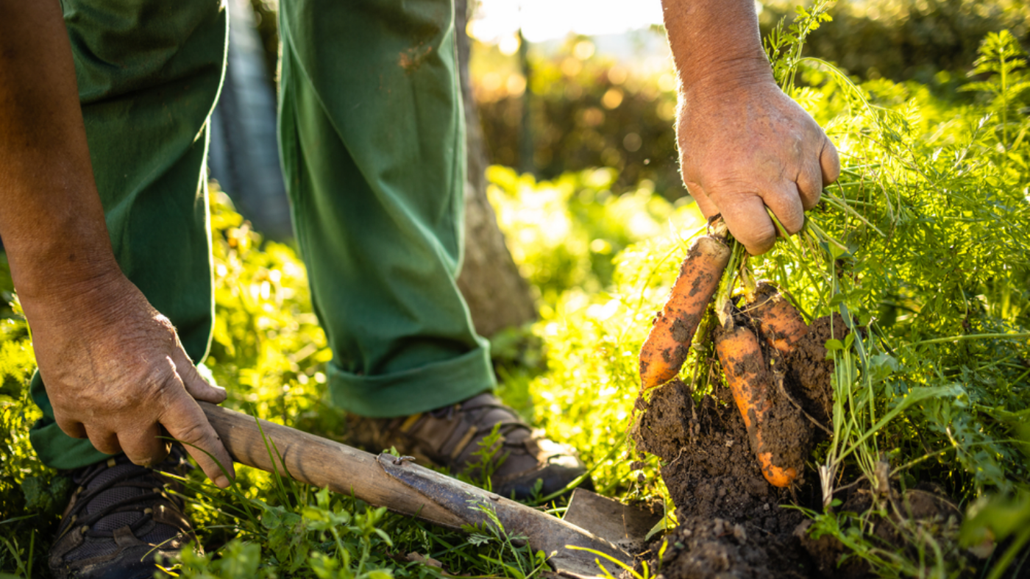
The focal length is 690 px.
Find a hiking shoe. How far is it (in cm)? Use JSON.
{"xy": [466, 444], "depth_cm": 63.8}
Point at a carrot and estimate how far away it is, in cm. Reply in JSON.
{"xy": [750, 393], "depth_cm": 44.8}
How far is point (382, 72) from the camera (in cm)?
63.4
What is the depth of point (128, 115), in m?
0.533
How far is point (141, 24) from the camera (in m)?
0.508
